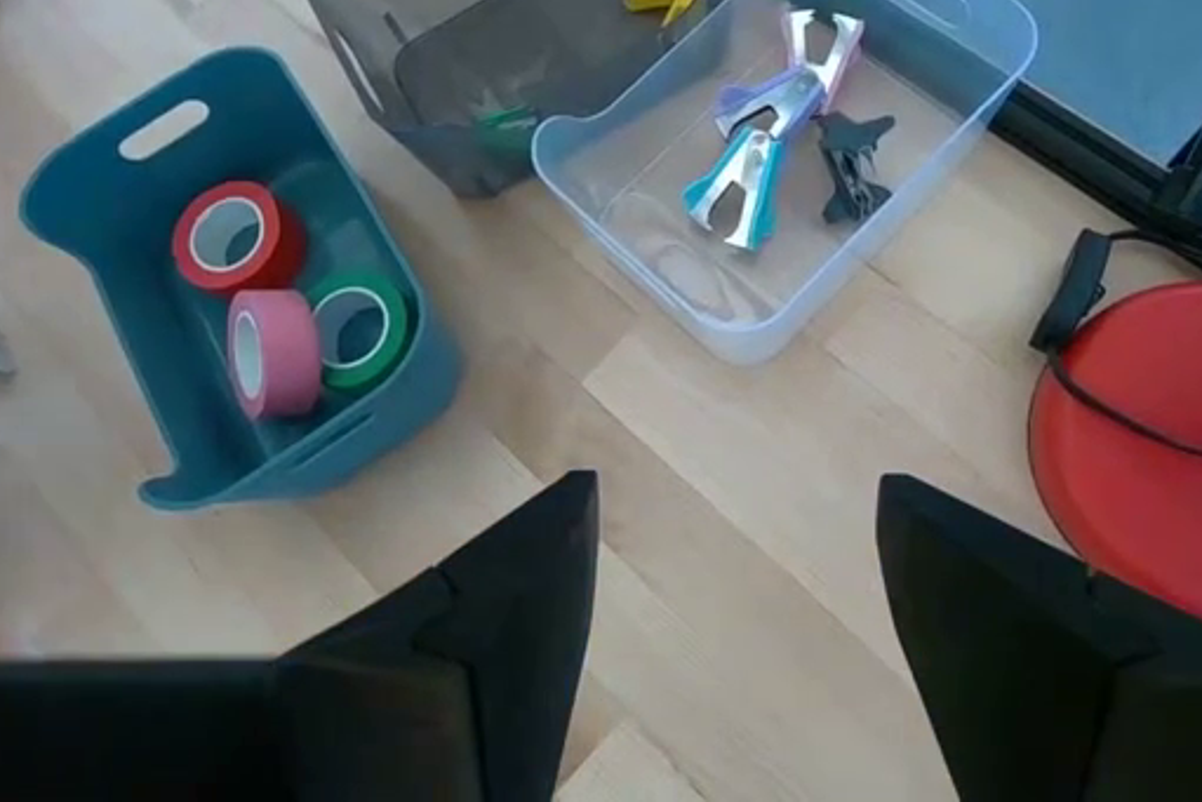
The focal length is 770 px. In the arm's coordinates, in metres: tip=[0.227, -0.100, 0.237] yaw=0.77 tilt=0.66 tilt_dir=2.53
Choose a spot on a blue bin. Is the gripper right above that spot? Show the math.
Blue bin: pixel (88, 215)
Going straight down, the gripper lands at: (773, 573)
Offset right in the picture: about -0.334 m
Offset up in the picture: about 0.170 m
Picture right, in the arm's axes = (cos(yaw), sin(yaw)) = (cos(0.77), sin(0.77)) = (0.718, 0.696)
Picture up, in the arm's axes = (-sin(yaw), cos(yaw)) = (-0.696, 0.718)
Move = offset right * picture right + offset up * picture up = -0.334 * (0.718, 0.696) + 0.170 * (-0.696, 0.718) = (-0.358, -0.110) m
Goal = tip + move = (0.227, -0.100) + (-0.358, -0.110) = (-0.131, -0.210) m
Length of the move = sqrt((-0.358)^2 + (-0.110)^2) = 0.375 m
Lined up (within 0.02 m)? 0.375 >= 0.02, so no
